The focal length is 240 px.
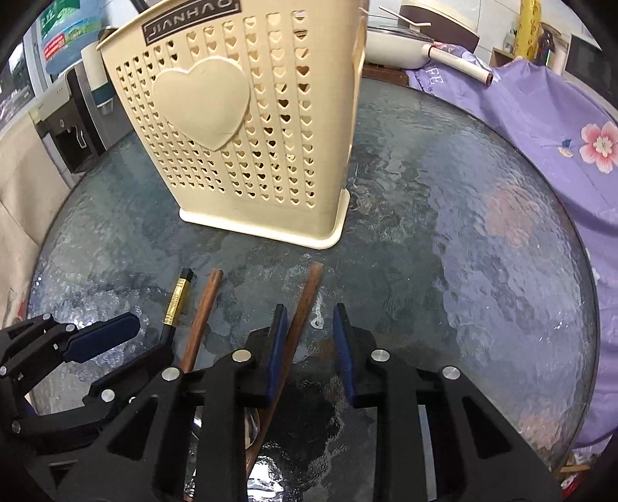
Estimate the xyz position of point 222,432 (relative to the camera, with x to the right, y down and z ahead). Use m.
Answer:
(-0.022, 0.047, 0.044)

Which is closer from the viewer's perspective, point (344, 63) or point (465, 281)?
point (344, 63)

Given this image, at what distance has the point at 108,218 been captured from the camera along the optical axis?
0.191 metres

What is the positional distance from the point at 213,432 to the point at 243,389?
0.021 m

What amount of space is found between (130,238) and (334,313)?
0.617ft

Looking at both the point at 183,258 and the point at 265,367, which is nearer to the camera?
the point at 265,367

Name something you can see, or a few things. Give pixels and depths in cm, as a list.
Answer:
- brown chopstick [304, 293]: 14.0 cm
- table [482, 239]: 15.9 cm

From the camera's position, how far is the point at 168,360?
105mm

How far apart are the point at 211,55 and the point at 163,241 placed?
148 mm

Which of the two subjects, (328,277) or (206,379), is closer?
(206,379)

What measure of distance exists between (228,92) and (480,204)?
0.225 m

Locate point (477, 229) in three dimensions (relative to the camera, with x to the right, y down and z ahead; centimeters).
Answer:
(14.4, -1.7, 16.5)

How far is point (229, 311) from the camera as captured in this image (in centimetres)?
13.5

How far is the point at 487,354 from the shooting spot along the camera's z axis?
10.9cm

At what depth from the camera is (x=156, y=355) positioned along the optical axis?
95 millimetres

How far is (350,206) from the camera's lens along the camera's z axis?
18.0 cm

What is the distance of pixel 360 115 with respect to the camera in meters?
0.282

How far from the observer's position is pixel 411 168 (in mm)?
210
